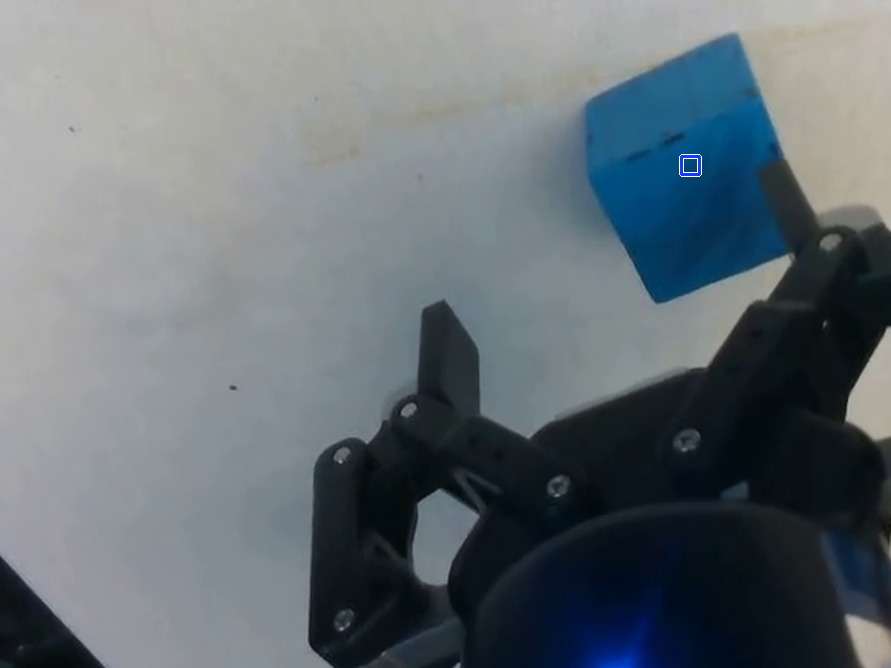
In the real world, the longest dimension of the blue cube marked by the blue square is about 68 millimetres.
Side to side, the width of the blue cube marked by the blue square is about 48 millimetres.
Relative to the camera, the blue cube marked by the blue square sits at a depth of 250 millimetres.
